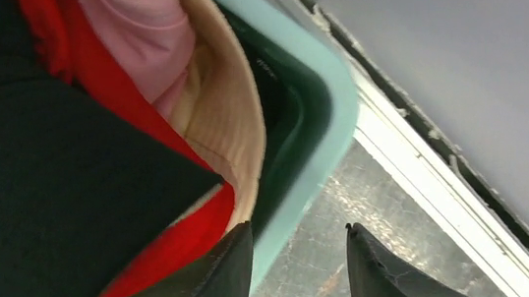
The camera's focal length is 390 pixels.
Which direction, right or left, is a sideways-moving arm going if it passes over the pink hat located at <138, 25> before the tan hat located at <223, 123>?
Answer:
Right.
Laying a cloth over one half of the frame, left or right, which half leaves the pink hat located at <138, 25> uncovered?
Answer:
Right.
